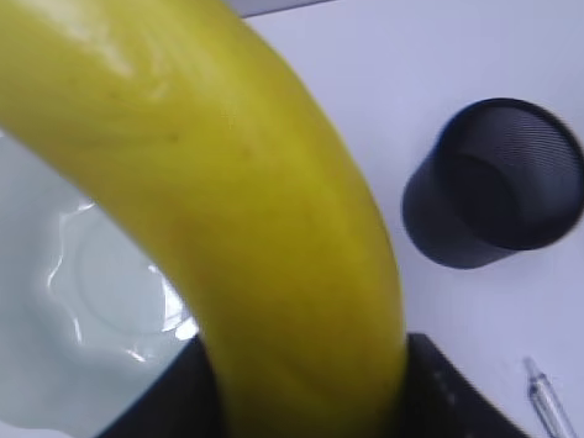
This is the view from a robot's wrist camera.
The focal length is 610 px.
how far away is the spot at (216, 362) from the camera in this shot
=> approx. 10.1 cm
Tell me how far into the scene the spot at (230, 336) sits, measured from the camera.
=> approx. 9.2 cm
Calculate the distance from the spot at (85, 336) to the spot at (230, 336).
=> approx. 33.1 cm
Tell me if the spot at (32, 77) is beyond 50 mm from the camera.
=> yes
